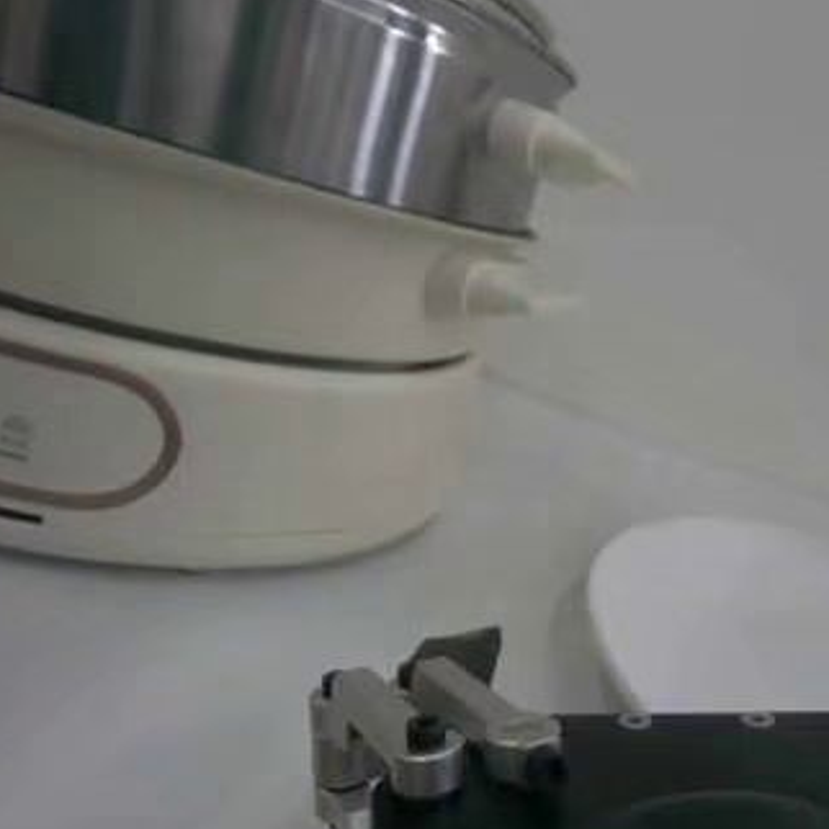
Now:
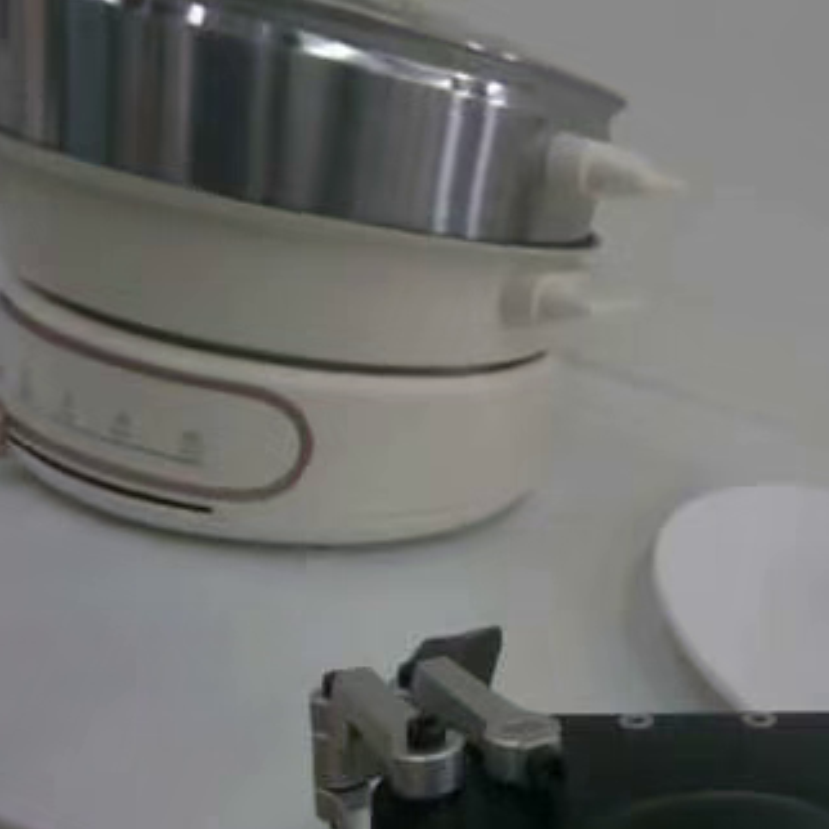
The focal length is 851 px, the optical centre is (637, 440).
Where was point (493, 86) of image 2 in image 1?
[434, 28]
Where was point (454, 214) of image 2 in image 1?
[377, 177]
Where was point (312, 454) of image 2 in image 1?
[179, 454]
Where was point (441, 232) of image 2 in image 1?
[360, 196]
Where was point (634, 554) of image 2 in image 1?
[559, 590]
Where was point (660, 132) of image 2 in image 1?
[593, 140]
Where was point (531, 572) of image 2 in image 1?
[441, 608]
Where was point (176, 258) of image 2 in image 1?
[12, 194]
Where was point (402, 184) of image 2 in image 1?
[317, 130]
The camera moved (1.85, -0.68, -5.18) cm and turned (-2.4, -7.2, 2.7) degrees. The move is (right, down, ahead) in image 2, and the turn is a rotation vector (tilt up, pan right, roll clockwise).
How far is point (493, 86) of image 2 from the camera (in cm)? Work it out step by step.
In image 1: (434, 28)
Lens distortion: small
With the camera's turn undone = (434, 28) rotated by (2.4, 7.2, -2.7) degrees = (521, 1)
Parallax in y = 1 - 86 = -85 px
Pixels from centre = 1 - 440 = -439 px
Depth = (focal length * move down - pixels from centre * move ahead) / parallax = (851 * (-0.68) - (-439) * (-5.18)) / (-85) = (-578.68 - 2274.02) / (-85) = -2852.7 / (-85) = 33.6 cm
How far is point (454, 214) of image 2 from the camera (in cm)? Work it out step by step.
In image 1: (377, 177)
Lens distortion: small
With the camera's turn undone = (377, 177) rotated by (2.4, 7.2, -2.7) degrees = (475, 156)
Parallax in y = 156 - 214 = -58 px
Pixels from centre = 156 - 440 = -284 px
Depth = (focal length * move down - pixels from centre * move ahead) / parallax = (851 * (-0.68) - (-284) * (-5.18)) / (-58) = (-578.68 - 1471.12) / (-58) = -2049.8 / (-58) = 35.3 cm
